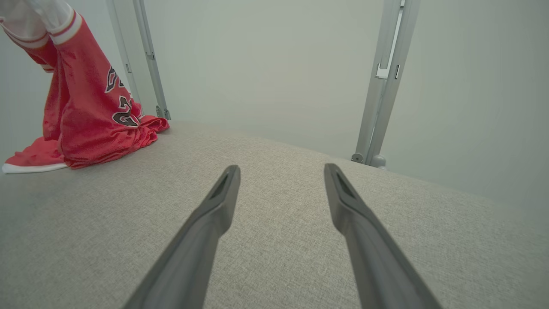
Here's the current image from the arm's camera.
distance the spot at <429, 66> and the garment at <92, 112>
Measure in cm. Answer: 70.7
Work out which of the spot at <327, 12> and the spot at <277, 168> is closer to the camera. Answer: spot at <277, 168>
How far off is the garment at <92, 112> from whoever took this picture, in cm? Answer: 33.2
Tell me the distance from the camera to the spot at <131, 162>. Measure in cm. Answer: 36.0
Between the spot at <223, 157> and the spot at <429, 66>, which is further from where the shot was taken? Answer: spot at <429, 66>
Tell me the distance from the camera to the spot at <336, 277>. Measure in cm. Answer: 18.2
